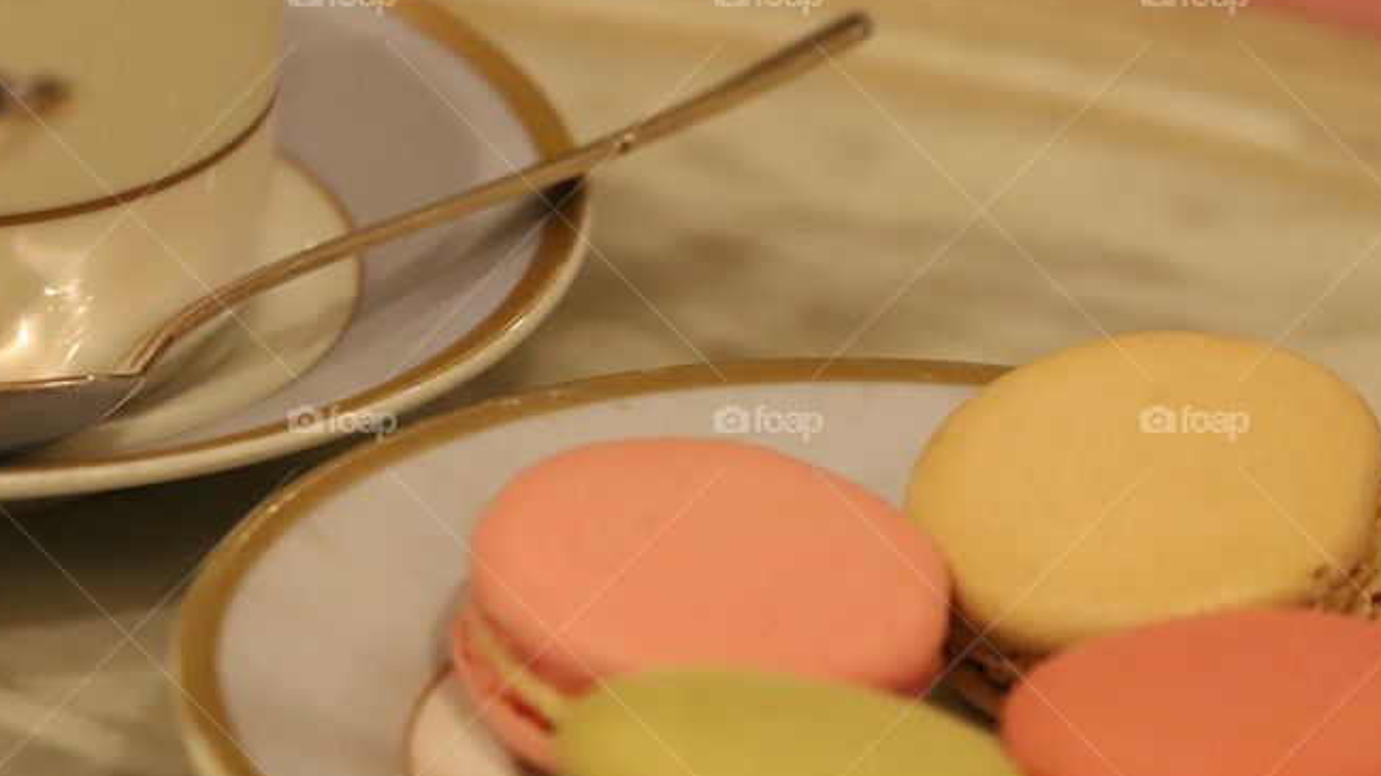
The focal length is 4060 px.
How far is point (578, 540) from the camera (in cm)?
41.7
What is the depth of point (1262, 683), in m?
0.395
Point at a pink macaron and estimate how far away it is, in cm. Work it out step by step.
Pixel: (689, 580)
Edge pixels: (467, 597), (945, 563)
Apparent span = sqrt((945 - 467)**2 + (597 - 563)**2) = 479 px
Actual span ~ 4.9 cm
Depth = focal length * actual span / apparent span = 4060 * 4.9 / 479 = 41.5 cm
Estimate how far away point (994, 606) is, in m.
0.422
